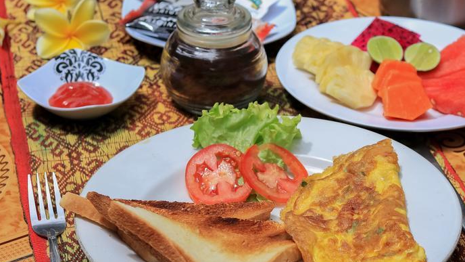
true distance the toast slice at (145, 250) to the omelette at (357, 223) ... 0.148 metres
the omelette distance to camera ... 0.779 metres
